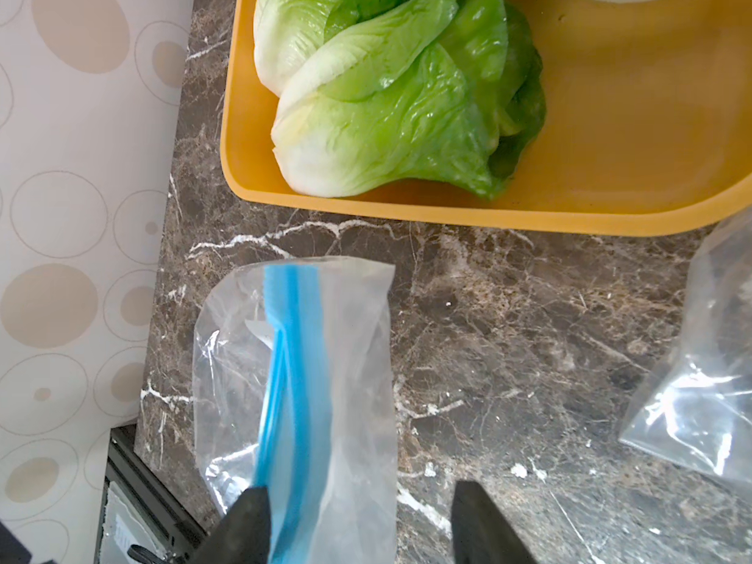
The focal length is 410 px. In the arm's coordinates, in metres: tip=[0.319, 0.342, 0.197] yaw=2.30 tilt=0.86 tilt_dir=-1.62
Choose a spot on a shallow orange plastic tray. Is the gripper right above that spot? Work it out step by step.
Shallow orange plastic tray: pixel (664, 132)
Where the gripper would land: (566, 393)
Gap right in the image ≈ 0.053 m
Gap up in the image ≈ 0.130 m
Image right, in the arm's axes = (cos(yaw), sin(yaw)) = (cos(2.30), sin(2.30)) = (-0.666, 0.746)
Image up, in the arm's axes = (-sin(yaw), cos(yaw)) = (-0.746, -0.666)
Move = gap right * image right + gap up * image up = 0.053 * (-0.666, 0.746) + 0.130 * (-0.746, -0.666) = (-0.132, -0.047) m
Target = tip + move = (0.319, 0.342) + (-0.132, -0.047) = (0.187, 0.295) m
Distance to move = sqrt((-0.132)^2 + (-0.047)^2) = 0.140 m
Lined up (within 0.02 m)? 0.140 >= 0.02, so no
